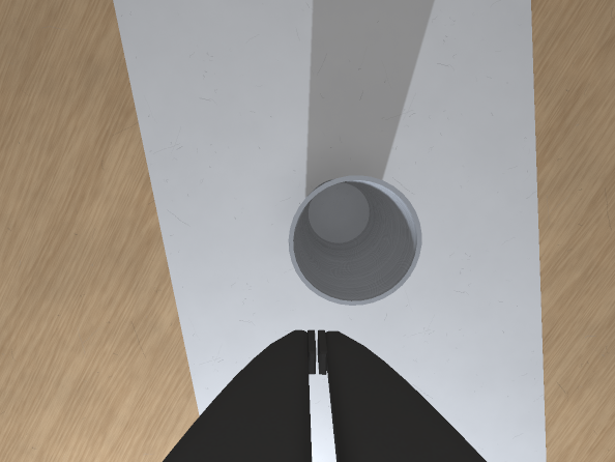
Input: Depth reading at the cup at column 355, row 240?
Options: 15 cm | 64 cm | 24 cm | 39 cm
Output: 39 cm
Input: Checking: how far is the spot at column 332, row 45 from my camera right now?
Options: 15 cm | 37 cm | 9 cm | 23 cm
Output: 37 cm
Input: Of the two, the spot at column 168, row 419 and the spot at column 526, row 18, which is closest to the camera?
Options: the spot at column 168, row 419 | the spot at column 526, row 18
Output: the spot at column 526, row 18
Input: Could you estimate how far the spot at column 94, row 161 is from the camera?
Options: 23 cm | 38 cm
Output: 38 cm
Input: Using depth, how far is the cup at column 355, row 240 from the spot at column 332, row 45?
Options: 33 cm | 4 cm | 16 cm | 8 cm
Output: 16 cm
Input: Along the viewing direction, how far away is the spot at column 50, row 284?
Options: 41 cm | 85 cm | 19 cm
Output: 41 cm
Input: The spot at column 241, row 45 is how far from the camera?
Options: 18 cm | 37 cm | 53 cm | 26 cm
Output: 37 cm
